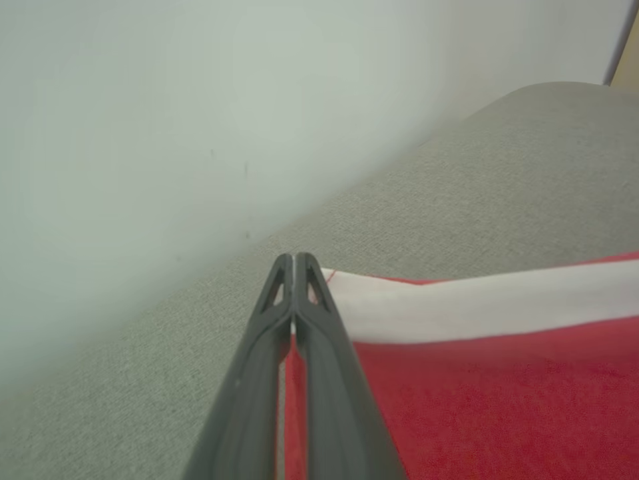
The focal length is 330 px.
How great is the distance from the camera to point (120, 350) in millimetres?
212

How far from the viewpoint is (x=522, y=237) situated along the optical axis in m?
0.26

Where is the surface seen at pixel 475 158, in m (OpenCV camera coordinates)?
(0.169, -0.089, 0.370)

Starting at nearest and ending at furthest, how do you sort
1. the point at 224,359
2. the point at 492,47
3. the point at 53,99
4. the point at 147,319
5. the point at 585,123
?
1. the point at 224,359
2. the point at 147,319
3. the point at 53,99
4. the point at 585,123
5. the point at 492,47

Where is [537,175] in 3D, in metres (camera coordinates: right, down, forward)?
(0.207, -0.062, 0.324)

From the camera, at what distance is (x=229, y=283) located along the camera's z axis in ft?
0.84

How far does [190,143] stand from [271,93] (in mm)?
119

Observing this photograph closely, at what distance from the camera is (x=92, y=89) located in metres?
0.29

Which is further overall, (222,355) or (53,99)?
(53,99)

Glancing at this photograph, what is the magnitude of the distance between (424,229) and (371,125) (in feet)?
0.99

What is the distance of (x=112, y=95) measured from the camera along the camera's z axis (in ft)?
0.99

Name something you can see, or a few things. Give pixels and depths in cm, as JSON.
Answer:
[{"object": "pale wall", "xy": [62, 133], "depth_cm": 28.9}]

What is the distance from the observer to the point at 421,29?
1.661 ft

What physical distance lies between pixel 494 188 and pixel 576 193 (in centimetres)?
6.3

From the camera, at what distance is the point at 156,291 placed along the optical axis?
415 millimetres

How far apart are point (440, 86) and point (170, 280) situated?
544 millimetres

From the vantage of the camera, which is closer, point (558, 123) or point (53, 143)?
point (53, 143)

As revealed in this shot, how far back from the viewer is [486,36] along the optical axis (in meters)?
0.60
